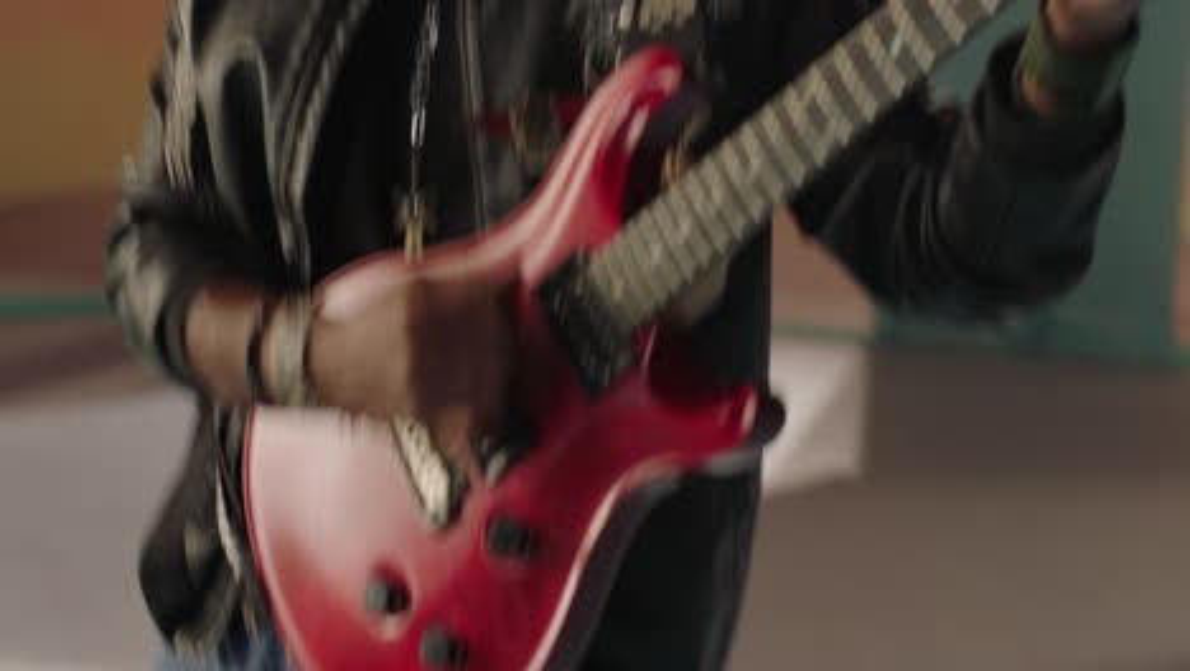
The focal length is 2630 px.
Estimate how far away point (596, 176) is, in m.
1.66
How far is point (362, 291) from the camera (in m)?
1.68
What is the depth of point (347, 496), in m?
1.77
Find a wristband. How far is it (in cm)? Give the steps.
Pixel: (288, 352)
Endpoints: (288, 405), (291, 296)
Size in the image = sqrt((291 - 288)**2 + (405 - 296)**2) = 109 px
Physical size ~ 7.1 cm
Distance from the camera = focal length * physical size / size in the image = 2630 * 7.1 / 109 = 171.3 cm
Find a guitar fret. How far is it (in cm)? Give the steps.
Pixel: (842, 100)
Endpoints: (827, 59), (855, 133)
Size in the image = sqrt((855 - 827)**2 + (133 - 59)**2) = 79 px
Physical size ~ 4.6 cm
Distance from the camera = focal length * physical size / size in the image = 2630 * 4.6 / 79 = 153.1 cm
